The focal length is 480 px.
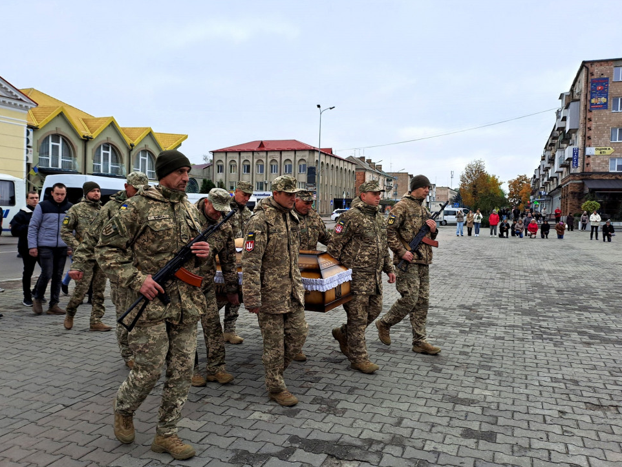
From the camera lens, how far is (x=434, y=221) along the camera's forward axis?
19.7ft

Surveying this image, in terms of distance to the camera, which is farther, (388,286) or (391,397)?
(388,286)

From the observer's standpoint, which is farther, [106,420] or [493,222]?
[493,222]

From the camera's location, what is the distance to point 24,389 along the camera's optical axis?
14.8 ft

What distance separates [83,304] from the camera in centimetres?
839

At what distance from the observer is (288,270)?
14.1ft

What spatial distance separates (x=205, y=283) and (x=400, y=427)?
220cm

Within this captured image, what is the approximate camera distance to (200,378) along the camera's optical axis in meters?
4.73

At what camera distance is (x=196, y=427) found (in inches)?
149

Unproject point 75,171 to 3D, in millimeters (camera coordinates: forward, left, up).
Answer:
(40068, 19700, 5156)

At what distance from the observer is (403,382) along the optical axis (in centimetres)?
486

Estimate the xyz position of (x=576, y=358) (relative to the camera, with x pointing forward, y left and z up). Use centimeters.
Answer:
(583, -317, -149)

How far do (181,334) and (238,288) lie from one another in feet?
5.00

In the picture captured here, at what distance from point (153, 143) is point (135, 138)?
2.29m

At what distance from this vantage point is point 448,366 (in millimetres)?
5439

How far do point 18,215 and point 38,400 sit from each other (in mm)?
5111

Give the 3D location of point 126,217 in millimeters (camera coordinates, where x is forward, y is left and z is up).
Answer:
(3238, 1245, 106)

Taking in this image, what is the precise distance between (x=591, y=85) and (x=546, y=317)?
143 ft

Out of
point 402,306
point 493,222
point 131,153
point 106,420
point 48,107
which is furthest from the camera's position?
point 131,153

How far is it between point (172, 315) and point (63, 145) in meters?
42.2

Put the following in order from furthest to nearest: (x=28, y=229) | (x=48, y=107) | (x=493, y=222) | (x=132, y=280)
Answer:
(x=48, y=107) > (x=493, y=222) > (x=28, y=229) > (x=132, y=280)

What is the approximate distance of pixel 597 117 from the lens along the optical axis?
143ft
